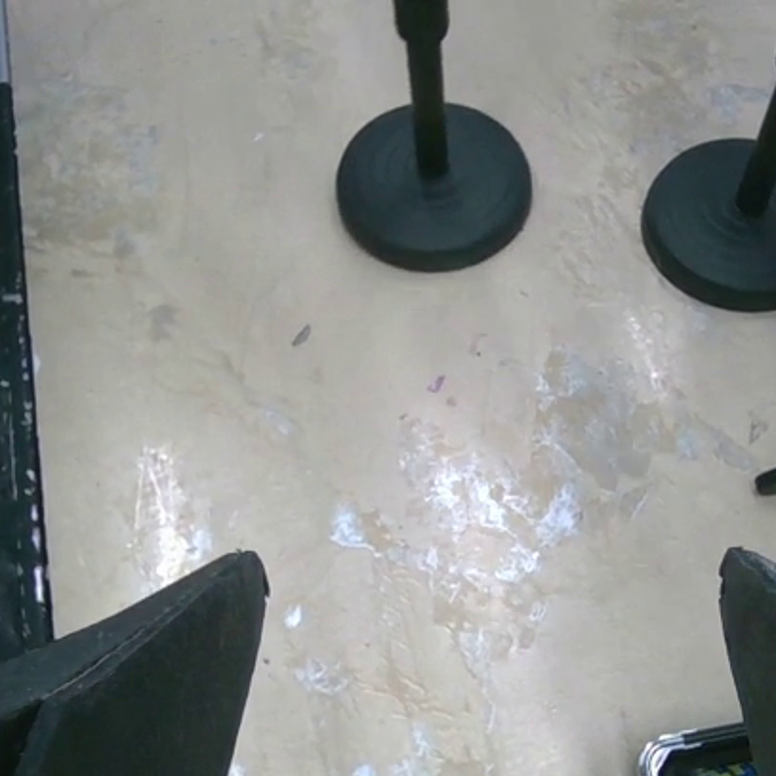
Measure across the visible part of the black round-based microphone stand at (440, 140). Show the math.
Physical span ~ 9.4 cm
Edge pixels: (376, 118), (529, 170)
Apparent span = sqrt((529 - 376)**2 + (170 - 118)**2) = 162 px
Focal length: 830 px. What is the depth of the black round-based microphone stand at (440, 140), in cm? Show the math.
Distance = focal length * physical span / apparent span = 830 * 9.4 / 162 = 48.2 cm
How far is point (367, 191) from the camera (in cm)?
45.4
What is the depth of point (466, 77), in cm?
51.0
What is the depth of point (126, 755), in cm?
9.6
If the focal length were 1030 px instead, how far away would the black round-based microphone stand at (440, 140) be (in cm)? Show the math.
Distance = focal length * physical span / apparent span = 1030 * 9.4 / 162 = 59.8 cm
